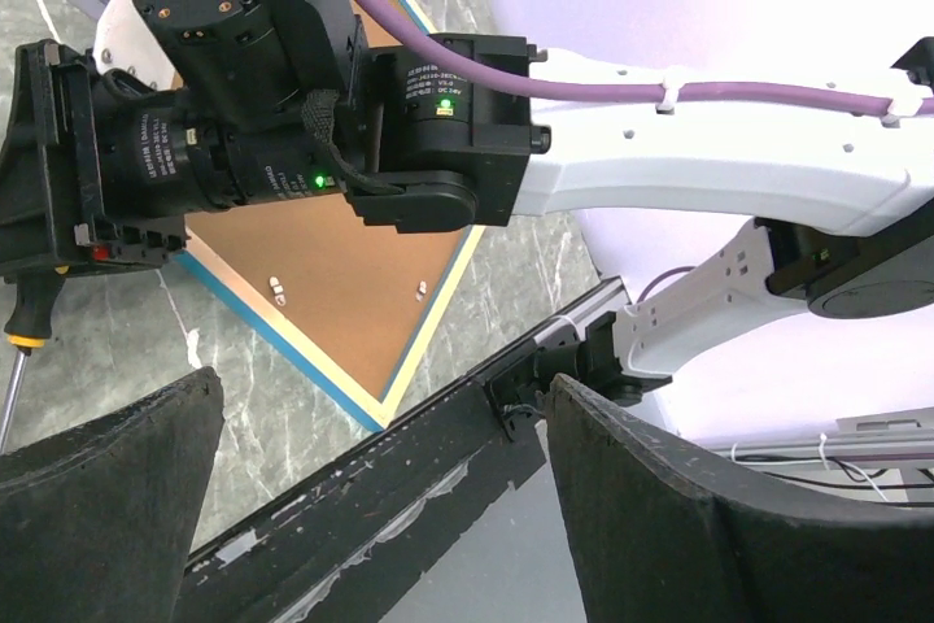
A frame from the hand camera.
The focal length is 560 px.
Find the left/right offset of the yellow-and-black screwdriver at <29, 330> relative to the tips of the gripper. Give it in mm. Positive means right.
-191

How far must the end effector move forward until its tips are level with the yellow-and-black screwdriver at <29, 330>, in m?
0.093

